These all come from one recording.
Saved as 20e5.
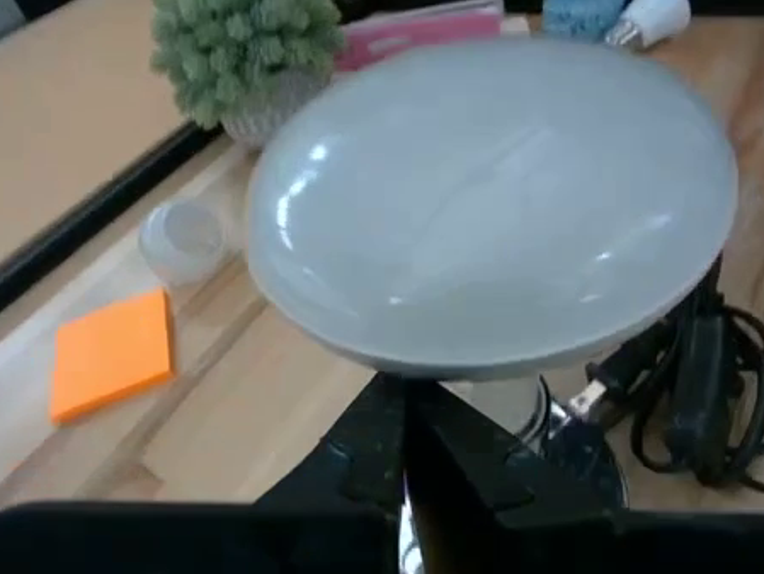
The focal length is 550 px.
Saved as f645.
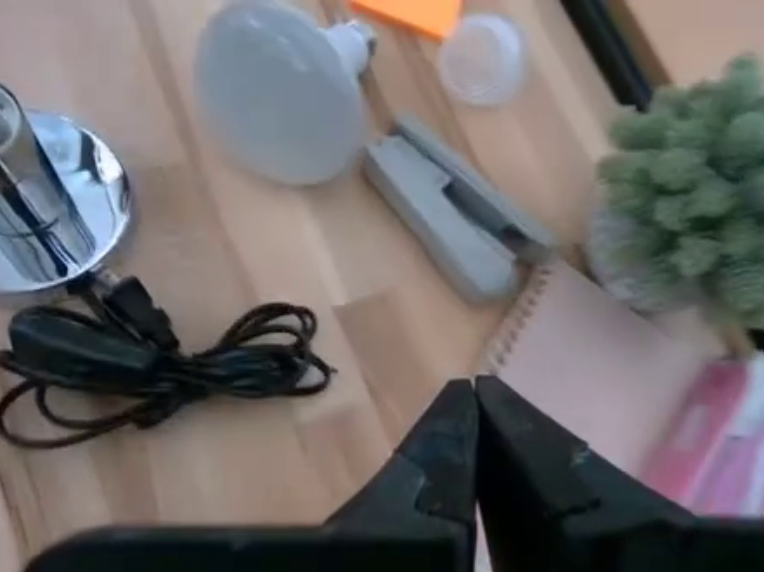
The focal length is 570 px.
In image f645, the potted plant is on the right.
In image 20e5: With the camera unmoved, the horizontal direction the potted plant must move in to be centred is right.
